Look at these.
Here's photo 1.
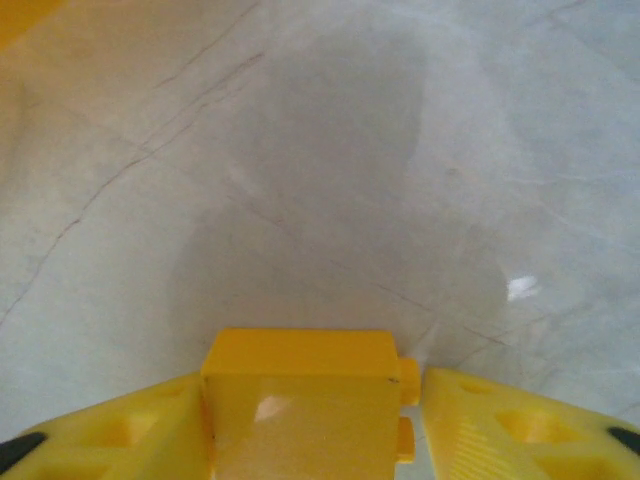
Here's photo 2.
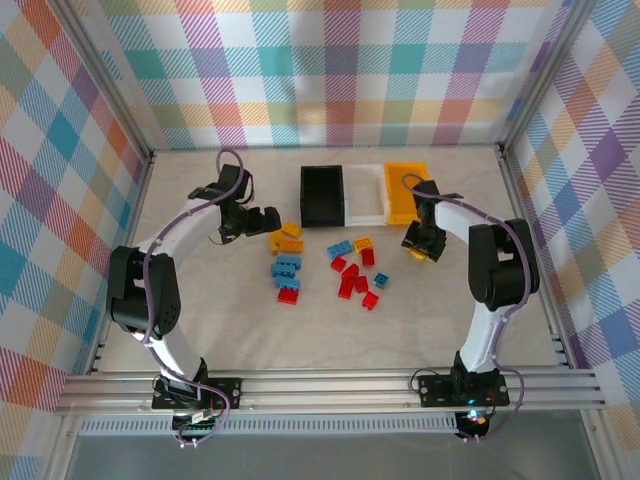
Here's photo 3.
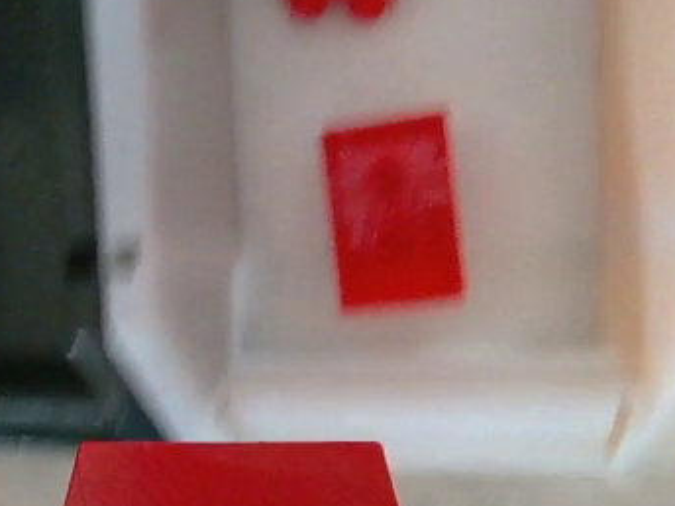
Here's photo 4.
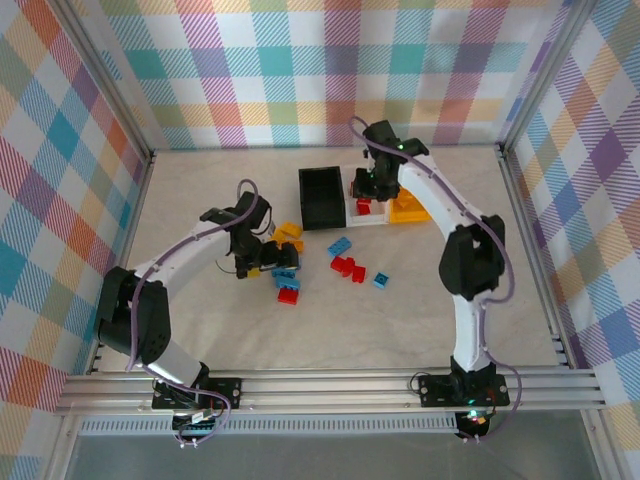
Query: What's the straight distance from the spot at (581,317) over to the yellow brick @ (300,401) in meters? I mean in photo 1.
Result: Best guess: 0.061 m.
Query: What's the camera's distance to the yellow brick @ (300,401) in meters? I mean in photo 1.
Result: Estimated at 0.076 m.
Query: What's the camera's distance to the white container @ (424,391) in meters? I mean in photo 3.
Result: It's about 0.185 m away.
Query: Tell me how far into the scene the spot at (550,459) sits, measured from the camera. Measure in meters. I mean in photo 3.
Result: 0.192 m.
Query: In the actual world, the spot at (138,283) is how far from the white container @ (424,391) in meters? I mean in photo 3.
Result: About 0.073 m apart.
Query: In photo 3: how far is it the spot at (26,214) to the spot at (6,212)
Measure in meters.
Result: I get 0.007 m.
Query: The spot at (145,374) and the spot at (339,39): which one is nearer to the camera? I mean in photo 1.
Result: The spot at (339,39) is the nearer one.
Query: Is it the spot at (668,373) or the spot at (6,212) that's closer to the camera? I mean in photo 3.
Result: Going with the spot at (668,373).
